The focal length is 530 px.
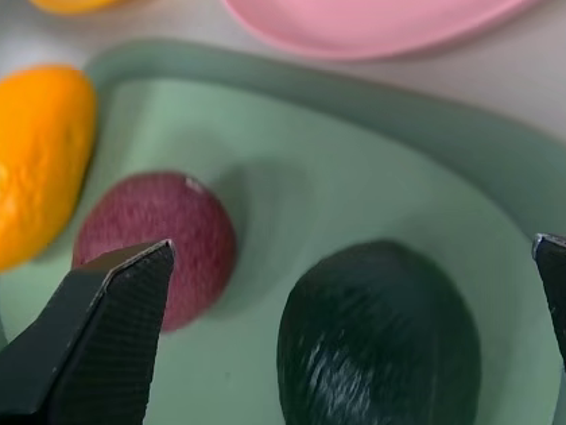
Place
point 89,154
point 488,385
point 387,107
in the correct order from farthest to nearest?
point 89,154
point 387,107
point 488,385

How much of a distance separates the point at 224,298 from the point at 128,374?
0.147 metres

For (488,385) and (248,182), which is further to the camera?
(248,182)

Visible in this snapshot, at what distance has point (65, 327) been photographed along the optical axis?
6.6cm

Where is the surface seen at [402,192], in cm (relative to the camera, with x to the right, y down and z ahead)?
(4.4, -0.7, 19.5)

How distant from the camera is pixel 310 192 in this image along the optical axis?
0.709 ft

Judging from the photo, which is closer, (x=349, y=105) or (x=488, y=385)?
(x=488, y=385)

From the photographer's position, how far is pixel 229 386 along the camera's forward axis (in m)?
0.210

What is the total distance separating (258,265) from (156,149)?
0.087 meters

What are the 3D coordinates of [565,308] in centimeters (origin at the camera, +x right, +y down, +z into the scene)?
(4.8, 1.6, 8.9)

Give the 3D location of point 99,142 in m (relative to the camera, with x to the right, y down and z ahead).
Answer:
(-0.097, -0.037, 0.285)

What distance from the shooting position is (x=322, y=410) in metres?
0.135

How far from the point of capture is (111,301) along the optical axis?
72 mm

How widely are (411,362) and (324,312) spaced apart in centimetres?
2.6

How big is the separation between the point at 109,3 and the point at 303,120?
0.531ft

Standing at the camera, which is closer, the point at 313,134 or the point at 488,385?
the point at 488,385

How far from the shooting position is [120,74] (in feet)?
0.967

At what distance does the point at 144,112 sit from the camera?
27.6 cm

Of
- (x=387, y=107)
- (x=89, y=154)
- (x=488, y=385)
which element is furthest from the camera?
(x=89, y=154)

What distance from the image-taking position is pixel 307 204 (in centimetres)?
21.5

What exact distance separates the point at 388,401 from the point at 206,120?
0.543 feet

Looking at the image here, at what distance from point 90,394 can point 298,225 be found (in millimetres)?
154

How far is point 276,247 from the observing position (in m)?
0.217
